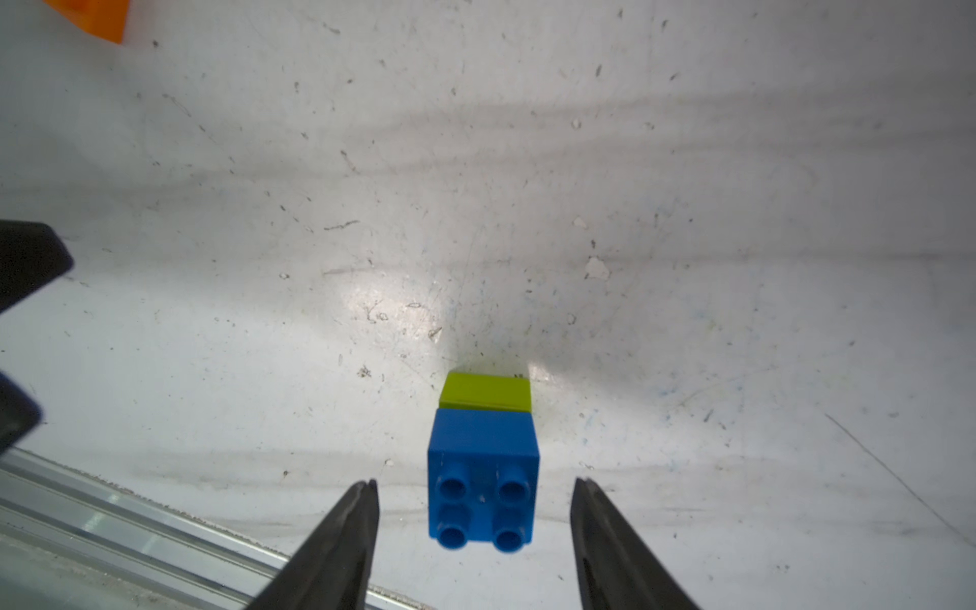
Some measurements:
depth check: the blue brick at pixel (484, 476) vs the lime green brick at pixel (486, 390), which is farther lime green brick
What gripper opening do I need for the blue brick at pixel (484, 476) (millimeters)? 31
